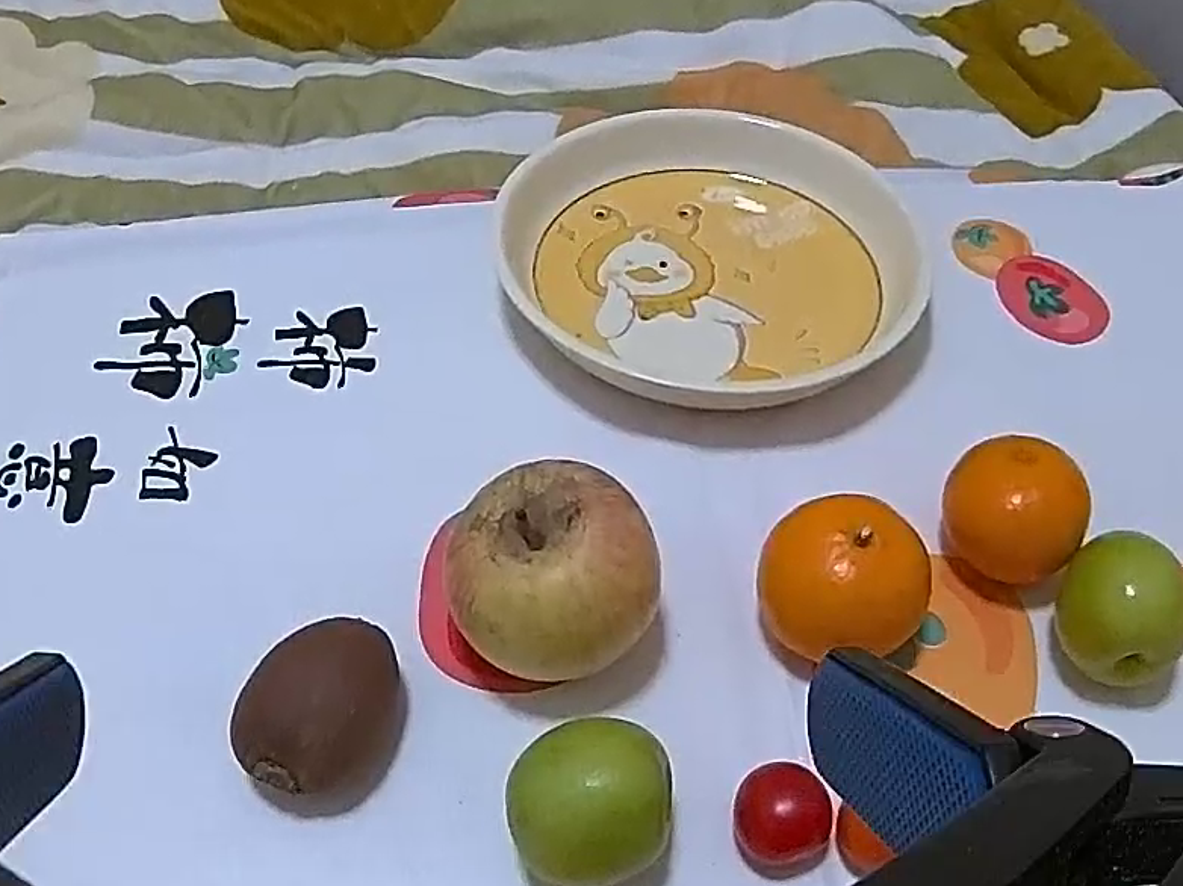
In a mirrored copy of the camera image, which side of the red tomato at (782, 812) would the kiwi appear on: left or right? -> right
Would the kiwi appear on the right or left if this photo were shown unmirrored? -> left
